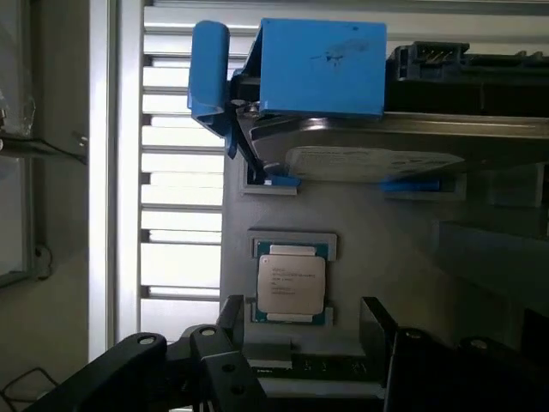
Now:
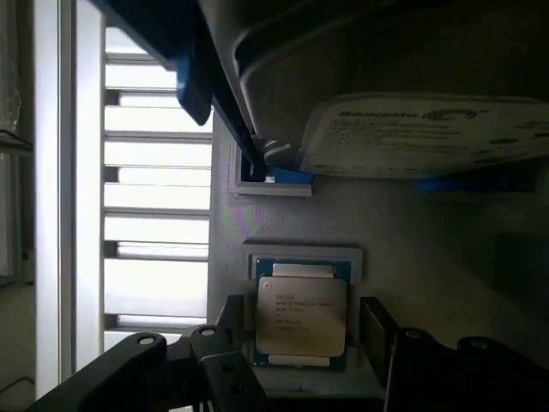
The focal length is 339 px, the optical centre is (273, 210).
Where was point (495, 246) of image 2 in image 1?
[437, 232]
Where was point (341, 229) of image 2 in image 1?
[322, 220]
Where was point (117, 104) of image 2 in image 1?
[150, 124]
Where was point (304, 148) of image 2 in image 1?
[288, 164]
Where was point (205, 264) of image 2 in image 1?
[219, 247]
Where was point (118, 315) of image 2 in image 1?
[150, 287]
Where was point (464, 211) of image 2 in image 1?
[414, 206]
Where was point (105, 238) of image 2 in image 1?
[142, 227]
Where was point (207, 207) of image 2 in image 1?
[220, 203]
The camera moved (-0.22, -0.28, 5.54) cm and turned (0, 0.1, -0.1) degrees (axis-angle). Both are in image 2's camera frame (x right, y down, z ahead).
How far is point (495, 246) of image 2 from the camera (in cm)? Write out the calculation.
Same point in image 1: (437, 232)
Lens distortion: small
Corrected for the turn = (437, 232) rotated by (0, -0.1, 0.1) degrees = (436, 232)
Parallax in x = 436 − 495 = -59 px
Pixels from centre = 436 − 273 = 163 px
Depth = (focal length × move right − pixels from centre × move ahead) ÷ parallax = (339 × (-0.22) − 163 × 5.54) ÷ (-59) = (-74.58 − 903.02) ÷ (-59) = -977.6 ÷ (-59) = 16.6 cm
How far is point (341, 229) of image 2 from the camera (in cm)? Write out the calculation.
Same point in image 1: (322, 220)
Lens distortion: small
Corrected for the turn = (322, 220) rotated by (0, -0.1, 0.1) degrees = (321, 220)
Parallax in x = 321 − 341 = -20 px
Pixels from centre = 321 − 273 = 48 px
Depth = (focal length × move right − pixels from centre × move ahead) ÷ parallax = (339 × (-0.22) − 48 × 5.54) ÷ (-20) = (-74.58 − 265.92) ÷ (-20) = -340.5 ÷ (-20) = 17.0 cm
